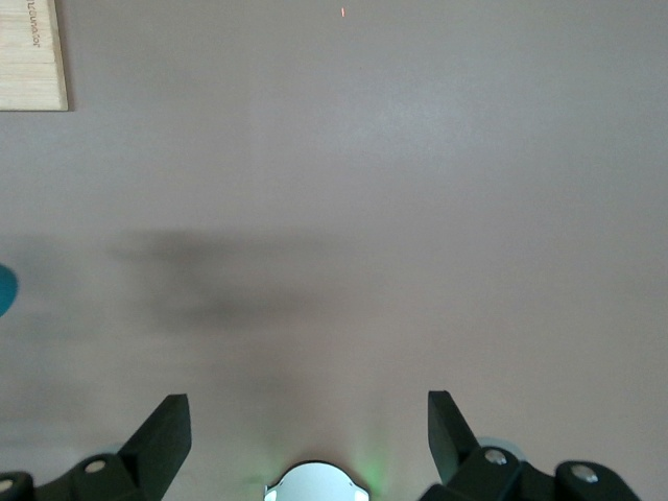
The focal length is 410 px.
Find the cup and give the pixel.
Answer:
(5, 290)

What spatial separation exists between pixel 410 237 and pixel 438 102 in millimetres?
203

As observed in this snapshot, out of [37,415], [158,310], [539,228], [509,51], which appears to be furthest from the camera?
[37,415]

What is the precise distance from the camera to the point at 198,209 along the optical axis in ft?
2.068

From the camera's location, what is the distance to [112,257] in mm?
649

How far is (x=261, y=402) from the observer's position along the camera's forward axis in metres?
0.696

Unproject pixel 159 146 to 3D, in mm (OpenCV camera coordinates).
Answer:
(-270, -161, 612)

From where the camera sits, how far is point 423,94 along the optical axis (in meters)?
0.587

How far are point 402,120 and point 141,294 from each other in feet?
1.638

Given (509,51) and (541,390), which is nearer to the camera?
(509,51)

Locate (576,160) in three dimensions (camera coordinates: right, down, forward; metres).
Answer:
(0.361, -0.138, 0.602)

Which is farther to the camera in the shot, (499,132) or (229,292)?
(229,292)

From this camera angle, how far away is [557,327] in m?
0.656

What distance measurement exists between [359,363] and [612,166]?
497mm

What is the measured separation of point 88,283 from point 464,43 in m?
0.692

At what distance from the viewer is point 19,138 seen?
0.614 m

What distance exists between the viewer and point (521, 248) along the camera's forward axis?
2.071 ft

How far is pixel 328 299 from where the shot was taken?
655 millimetres
